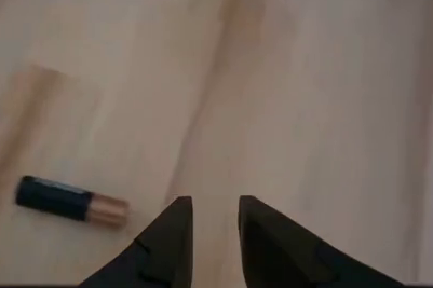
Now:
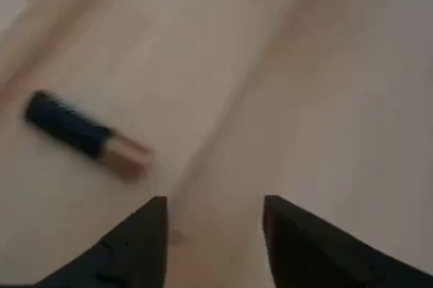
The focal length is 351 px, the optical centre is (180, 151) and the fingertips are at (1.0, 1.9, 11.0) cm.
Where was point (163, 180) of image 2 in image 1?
[141, 223]
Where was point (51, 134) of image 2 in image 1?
[40, 210]
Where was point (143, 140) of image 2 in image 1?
[117, 196]
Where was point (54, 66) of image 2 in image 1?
[31, 151]
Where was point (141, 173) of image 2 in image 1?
[123, 221]
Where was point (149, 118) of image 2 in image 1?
[119, 174]
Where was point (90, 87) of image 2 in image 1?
[64, 162]
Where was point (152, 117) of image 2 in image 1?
[121, 172]
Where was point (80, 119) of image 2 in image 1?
[63, 190]
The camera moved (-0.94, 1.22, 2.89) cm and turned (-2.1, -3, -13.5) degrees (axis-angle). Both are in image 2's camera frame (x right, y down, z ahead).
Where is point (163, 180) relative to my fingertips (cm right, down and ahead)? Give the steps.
In image 1: (141, 223)
Lens distortion: small
Without the rotation = (141, 223) rotated by (2.1, 3, 13.5) degrees = (146, 201)
Parallax in y = 201 - 180 = 21 px
Pixels from centre = 201 - 151 = 50 px
Depth = (focal length * move down - pixels from centre * move ahead) / parallax = (351 * 1.22 - 50 * 2.89) / 21 = (428.22 - 144.5) / 21 = 283.72 / 21 = 13.5 cm
Right of the camera = (x - centre x) * depth / focal length = (163 - 180) * 13.5 / 351 = -0.7 cm
Down from the camera = (y - centre y) * depth / focal length = (180 - 151) * 13.5 / 351 = 1.1 cm
From the fingertips = (right, down, depth) - fingertips = (-0.7, 1.1, 13.5) - (1.0, 1.9, 11.0) = (-1.7, -0.8, 2.5) cm
Between the fingers? no
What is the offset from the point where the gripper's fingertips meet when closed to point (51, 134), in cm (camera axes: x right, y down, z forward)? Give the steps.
In image 1: (40, 210)
Lens distortion: small
Without the rotation = (40, 210) rotated by (2.1, 3, 13.5) degrees = (53, 165)
Parallax in y = 165 - 134 = 31 px
Pixels from centre = 165 - 151 = 14 px
Depth = (focal length * move down - pixels from centre * move ahead) / parallax = (351 * 1.22 - 14 * 2.89) / 31 = (428.22 - 40.46) / 31 = 387.76 / 31 = 12.5 cm
Right of the camera = (x - centre x) * depth / focal length = (51 - 180) * 12.5 / 351 = -4.6 cm
Down from the camera = (y - centre y) * depth / focal length = (134 - 151) * 12.5 / 351 = -0.6 cm
From the fingertips = (right, down, depth) - fingertips = (-4.6, -0.6, 12.5) - (1.0, 1.9, 11.0) = (-5.6, -2.5, 1.5) cm
Between the fingers? no
